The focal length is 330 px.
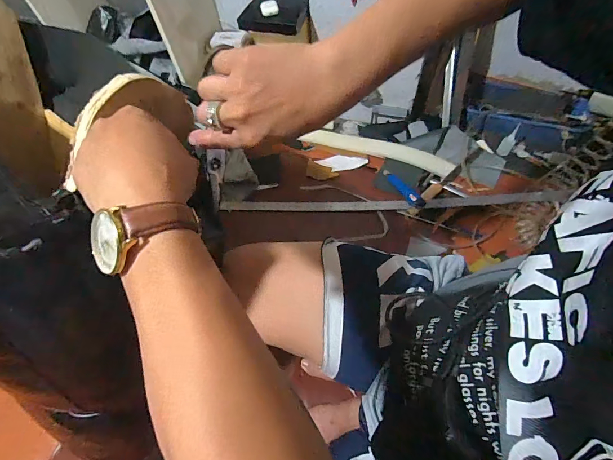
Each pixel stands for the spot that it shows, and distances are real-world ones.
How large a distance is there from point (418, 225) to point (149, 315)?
83.1 cm

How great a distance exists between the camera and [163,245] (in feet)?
0.655

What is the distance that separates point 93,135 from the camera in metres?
0.244

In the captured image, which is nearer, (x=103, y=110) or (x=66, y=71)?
(x=103, y=110)

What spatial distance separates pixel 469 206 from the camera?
0.908 m

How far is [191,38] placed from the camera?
1093 millimetres

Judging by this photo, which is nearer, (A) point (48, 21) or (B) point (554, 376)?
(B) point (554, 376)

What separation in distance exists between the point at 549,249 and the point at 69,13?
1.567 meters

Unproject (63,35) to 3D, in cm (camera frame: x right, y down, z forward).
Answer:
(-41.2, -33.0, 56.6)

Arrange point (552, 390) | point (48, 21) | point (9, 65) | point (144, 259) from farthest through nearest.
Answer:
point (48, 21) → point (9, 65) → point (552, 390) → point (144, 259)

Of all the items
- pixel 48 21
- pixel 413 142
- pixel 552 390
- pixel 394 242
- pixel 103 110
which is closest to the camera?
pixel 552 390

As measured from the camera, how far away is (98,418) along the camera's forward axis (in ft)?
1.533

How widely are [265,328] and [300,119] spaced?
11.66 inches

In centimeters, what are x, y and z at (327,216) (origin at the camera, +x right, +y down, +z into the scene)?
(6.0, -3.9, 94.4)

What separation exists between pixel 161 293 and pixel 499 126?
1.147 m

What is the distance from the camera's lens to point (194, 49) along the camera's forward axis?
3.661ft

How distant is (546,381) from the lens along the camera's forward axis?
0.268 m

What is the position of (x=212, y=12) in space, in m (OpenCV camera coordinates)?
(-0.327, -0.757, 1.164)

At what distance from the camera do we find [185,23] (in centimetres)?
105.8

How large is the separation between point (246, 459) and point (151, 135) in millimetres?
212

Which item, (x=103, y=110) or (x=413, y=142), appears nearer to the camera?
(x=103, y=110)

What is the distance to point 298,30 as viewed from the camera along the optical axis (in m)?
0.879

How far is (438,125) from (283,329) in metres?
0.866
